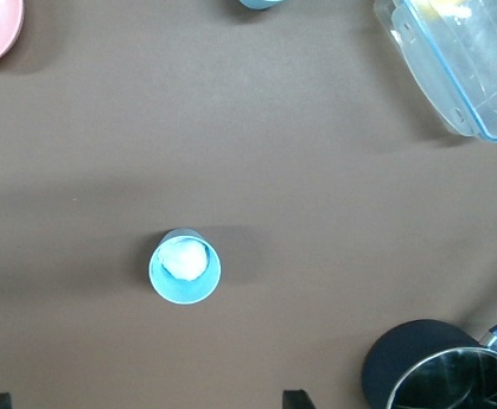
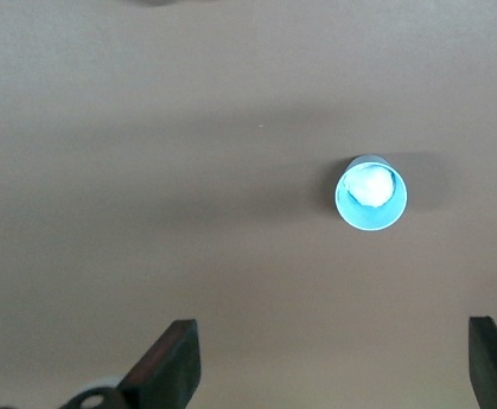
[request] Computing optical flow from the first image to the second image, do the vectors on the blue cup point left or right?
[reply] right
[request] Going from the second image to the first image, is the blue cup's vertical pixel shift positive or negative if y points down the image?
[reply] positive
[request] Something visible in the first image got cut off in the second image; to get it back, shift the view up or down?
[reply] up
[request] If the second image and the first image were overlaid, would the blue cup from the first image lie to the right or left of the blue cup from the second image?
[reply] left
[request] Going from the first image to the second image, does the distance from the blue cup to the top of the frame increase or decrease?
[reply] decrease
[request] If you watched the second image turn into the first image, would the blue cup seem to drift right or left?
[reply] left
